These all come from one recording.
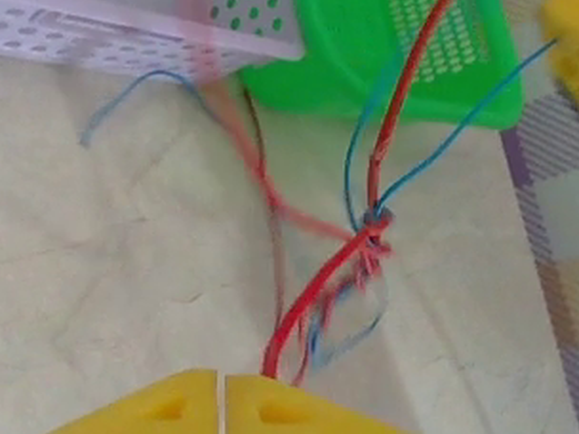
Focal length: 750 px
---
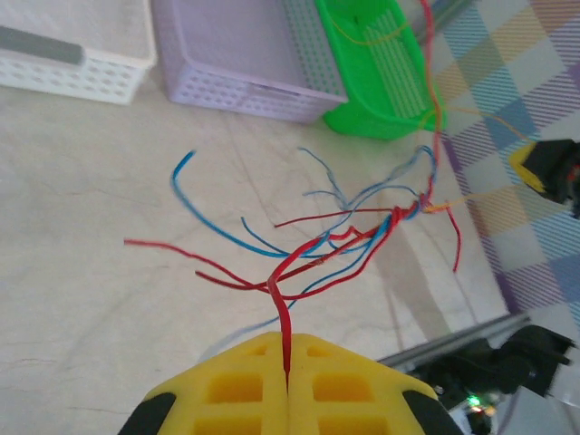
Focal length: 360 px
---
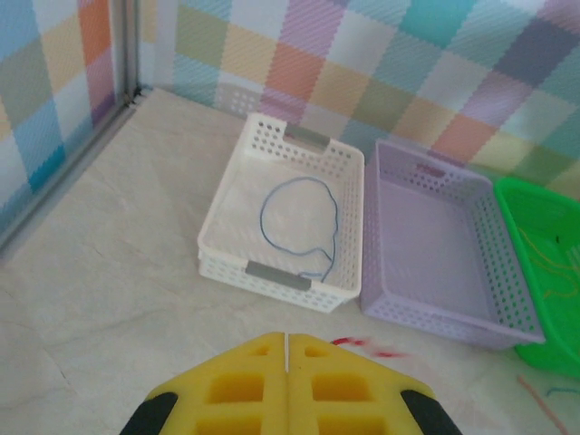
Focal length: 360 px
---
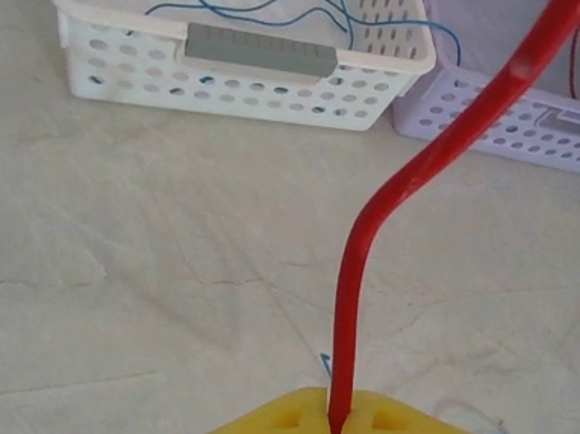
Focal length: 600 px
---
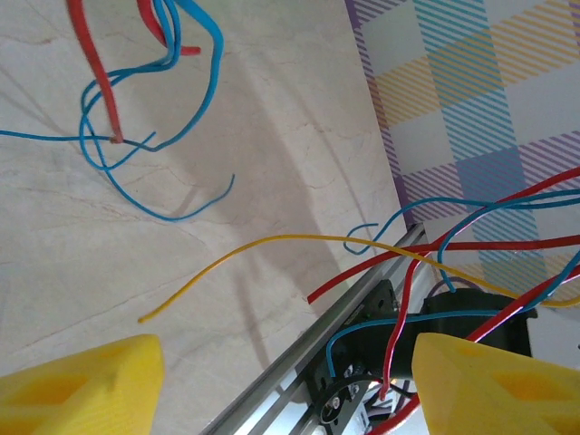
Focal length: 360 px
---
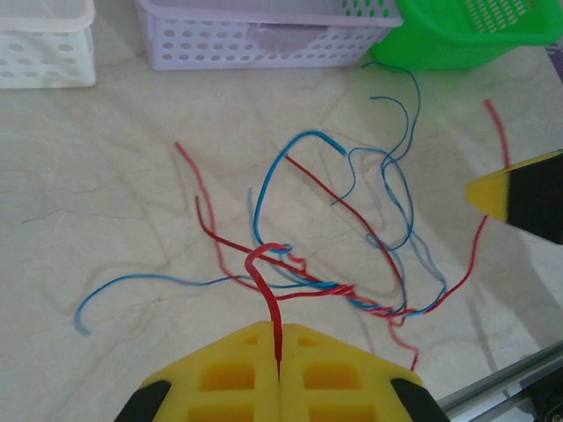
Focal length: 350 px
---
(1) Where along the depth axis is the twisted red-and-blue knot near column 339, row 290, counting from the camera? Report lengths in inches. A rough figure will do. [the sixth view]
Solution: 12 inches
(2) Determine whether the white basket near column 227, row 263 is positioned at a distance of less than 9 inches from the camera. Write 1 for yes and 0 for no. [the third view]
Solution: 0
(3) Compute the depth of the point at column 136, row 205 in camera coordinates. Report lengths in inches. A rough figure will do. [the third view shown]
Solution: 20 inches
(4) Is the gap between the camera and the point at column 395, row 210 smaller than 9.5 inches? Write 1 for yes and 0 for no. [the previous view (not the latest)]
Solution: 0
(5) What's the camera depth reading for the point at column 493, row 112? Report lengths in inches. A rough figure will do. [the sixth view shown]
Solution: 19 inches
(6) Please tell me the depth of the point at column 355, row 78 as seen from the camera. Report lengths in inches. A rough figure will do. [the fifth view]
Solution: 20 inches
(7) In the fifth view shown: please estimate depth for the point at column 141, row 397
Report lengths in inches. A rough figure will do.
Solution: 3 inches
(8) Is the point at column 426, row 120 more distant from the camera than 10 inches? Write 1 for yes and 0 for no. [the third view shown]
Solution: 1
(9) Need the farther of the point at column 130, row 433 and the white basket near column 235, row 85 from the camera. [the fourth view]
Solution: The white basket near column 235, row 85
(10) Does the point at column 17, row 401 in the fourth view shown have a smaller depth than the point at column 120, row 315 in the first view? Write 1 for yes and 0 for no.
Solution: 1
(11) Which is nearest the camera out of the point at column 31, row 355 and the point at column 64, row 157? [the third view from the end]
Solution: The point at column 31, row 355
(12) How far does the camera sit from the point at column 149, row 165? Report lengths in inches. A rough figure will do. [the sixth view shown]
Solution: 12 inches
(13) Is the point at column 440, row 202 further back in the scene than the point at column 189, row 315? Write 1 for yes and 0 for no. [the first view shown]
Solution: 1
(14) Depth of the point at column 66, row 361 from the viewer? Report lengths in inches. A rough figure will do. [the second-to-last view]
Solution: 3 inches
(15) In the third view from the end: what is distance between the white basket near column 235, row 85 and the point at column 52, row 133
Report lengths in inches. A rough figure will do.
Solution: 4 inches
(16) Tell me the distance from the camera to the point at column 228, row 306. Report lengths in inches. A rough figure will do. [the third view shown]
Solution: 18 inches
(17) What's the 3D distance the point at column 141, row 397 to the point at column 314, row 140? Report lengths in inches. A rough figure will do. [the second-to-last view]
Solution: 13 inches
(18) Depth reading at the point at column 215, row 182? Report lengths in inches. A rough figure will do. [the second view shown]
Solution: 17 inches
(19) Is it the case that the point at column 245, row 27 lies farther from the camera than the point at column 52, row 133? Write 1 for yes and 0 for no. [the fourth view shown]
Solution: 1
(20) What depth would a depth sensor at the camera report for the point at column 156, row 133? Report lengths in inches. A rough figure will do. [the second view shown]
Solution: 16 inches
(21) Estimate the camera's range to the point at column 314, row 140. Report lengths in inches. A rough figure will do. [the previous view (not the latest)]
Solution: 15 inches
